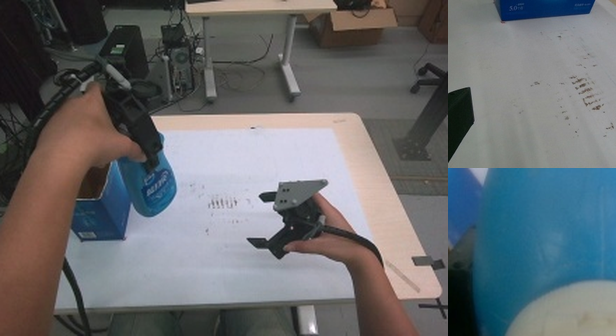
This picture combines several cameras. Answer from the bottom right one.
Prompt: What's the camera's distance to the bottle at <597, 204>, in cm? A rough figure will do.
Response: Approx. 7 cm

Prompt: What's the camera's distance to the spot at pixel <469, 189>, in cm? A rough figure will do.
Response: Approx. 31 cm

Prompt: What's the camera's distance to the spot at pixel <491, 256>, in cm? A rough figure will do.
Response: Approx. 7 cm

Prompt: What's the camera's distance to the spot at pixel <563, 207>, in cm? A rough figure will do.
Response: Approx. 7 cm

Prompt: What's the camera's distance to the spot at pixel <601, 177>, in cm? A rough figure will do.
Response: Approx. 7 cm

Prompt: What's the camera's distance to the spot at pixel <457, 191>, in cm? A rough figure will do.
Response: Approx. 28 cm

